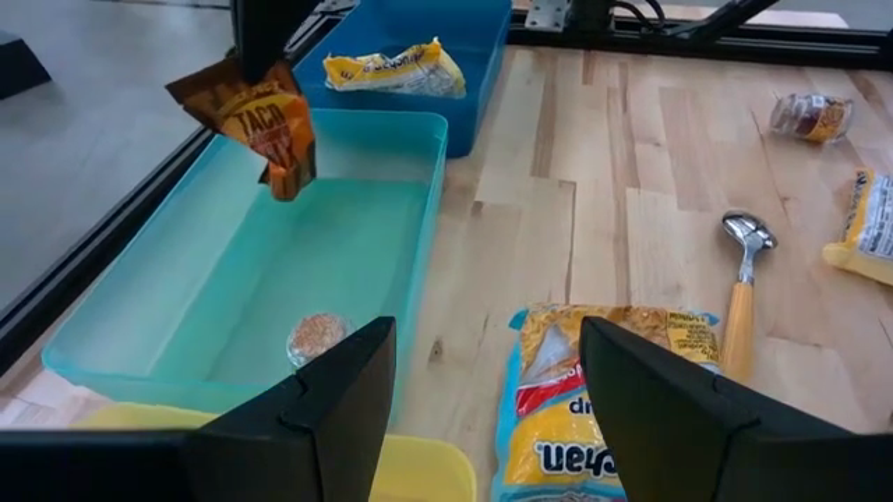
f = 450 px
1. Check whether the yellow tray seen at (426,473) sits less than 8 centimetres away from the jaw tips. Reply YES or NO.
NO
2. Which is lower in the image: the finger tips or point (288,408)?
Point (288,408) is lower in the image.
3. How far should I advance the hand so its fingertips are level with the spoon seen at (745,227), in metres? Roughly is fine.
That'd be 0.25 metres.
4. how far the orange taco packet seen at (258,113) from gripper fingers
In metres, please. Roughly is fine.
Estimated at 0.29 metres.
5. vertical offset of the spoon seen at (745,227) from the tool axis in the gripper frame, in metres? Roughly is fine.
The TCP, moving up or down in the gripper's own frame to center on the spoon seen at (745,227), needs to go 0.05 metres down.
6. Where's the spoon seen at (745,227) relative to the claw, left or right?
Looks like right.
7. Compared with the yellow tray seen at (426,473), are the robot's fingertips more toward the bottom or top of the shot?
The robot's fingertips are nearer the top of the shot than the yellow tray seen at (426,473).
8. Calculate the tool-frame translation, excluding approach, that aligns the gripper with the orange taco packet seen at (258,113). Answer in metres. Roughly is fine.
Shift 0.15 metres to the left and 0.04 metres up.
